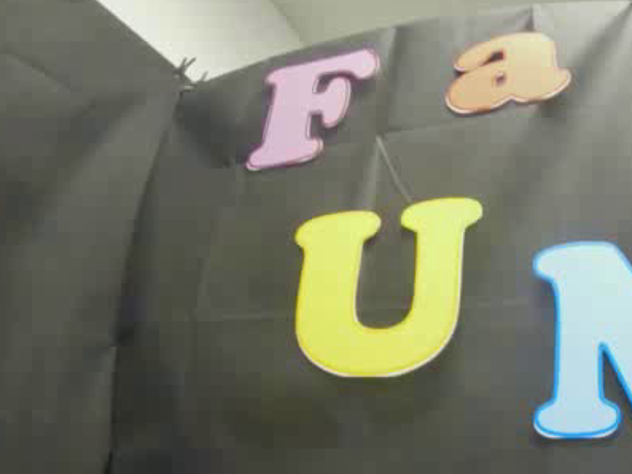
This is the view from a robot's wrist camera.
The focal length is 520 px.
What is the depth value of the point at 624,301? Answer in inches. Tell me briefly.

Around 24.4 inches.

Let me know the depth of the point at 433,218. Answer in inches. Tell me briefly.

Depth: 33.3 inches.

Depth check: which is nearer the camera, the point at 395,137 or the point at 145,229? Tell me briefly.

The point at 395,137 is nearer.

Along the viewing direction, how far away is the point at 589,172? Answer in inches. Tell me briefly.

Around 29.5 inches.

